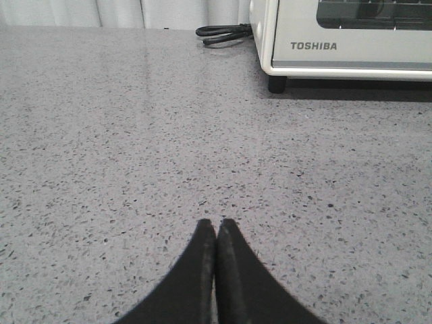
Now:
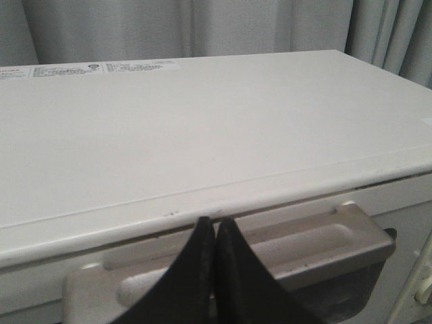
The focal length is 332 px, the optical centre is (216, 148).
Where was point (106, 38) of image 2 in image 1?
out of view
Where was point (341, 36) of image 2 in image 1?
out of view
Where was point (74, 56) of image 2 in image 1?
out of view
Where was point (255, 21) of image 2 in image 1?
out of view
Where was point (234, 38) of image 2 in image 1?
out of view
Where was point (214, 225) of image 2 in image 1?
on the gripper
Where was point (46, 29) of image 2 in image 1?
out of view
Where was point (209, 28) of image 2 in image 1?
out of view
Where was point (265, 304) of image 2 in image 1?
on the gripper
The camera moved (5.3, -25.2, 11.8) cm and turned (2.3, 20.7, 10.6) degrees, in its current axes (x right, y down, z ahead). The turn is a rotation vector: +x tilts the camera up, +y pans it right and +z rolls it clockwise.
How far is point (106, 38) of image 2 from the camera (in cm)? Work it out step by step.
Same point in image 1: out of view, so can't triangulate
Depth by eye ≈ 34.3 cm
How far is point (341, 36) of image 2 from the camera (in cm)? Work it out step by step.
Same point in image 1: out of view, so can't triangulate
Depth by eye ≈ 47.0 cm
